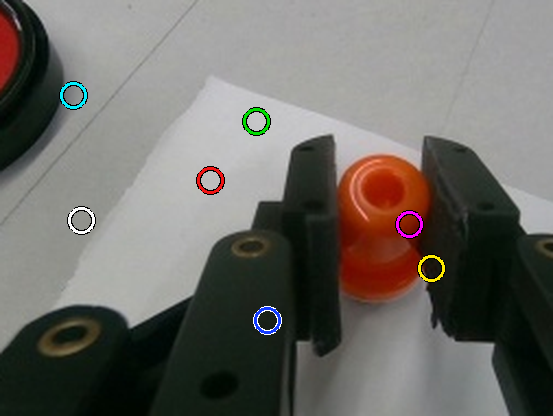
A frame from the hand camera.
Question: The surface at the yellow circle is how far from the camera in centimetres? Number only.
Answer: 9.3

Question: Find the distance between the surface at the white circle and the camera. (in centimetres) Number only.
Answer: 12.4

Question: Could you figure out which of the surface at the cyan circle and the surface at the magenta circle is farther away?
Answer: surface at the cyan circle

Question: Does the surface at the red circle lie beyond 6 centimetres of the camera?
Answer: Yes

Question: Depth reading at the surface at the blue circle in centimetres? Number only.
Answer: 6.1

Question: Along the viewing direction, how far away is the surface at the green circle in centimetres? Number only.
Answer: 13.9

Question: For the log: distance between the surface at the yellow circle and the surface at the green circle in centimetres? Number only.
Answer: 7.0

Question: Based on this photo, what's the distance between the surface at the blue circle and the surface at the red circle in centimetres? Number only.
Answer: 7.3

